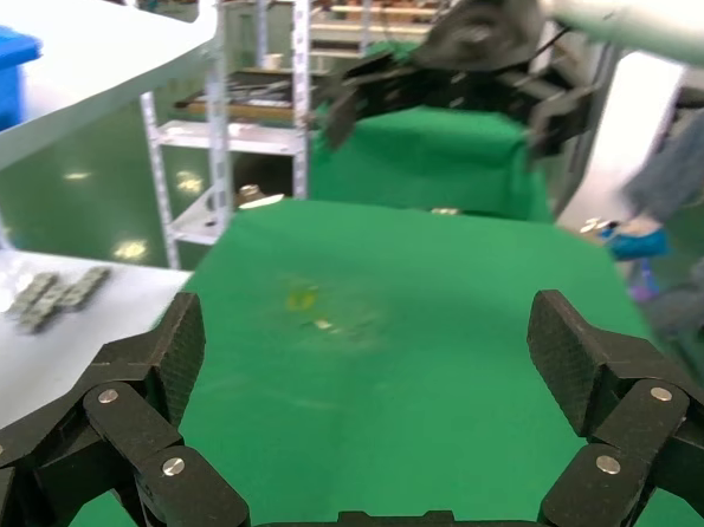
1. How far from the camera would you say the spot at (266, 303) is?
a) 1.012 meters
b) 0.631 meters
b)
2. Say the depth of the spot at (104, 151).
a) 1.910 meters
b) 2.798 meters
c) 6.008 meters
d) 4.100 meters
b)
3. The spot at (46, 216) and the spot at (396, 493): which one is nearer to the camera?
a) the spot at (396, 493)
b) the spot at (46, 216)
a)
